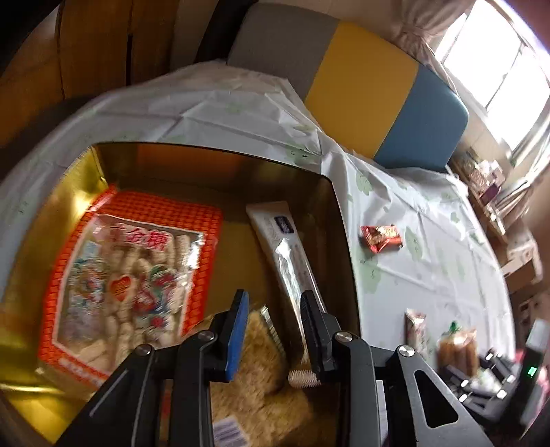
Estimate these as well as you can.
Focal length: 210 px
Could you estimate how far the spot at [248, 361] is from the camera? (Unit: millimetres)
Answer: About 117 millimetres.
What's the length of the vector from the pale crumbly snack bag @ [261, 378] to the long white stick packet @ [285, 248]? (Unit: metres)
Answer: ~0.105 metres
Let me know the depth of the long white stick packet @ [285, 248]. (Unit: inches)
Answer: Around 7.0 inches.
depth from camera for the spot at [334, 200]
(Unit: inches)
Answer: Estimated at 7.4 inches.
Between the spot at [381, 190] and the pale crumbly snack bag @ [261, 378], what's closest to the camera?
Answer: Looks like the pale crumbly snack bag @ [261, 378].
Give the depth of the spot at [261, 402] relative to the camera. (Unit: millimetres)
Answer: Approximately 104 millimetres.
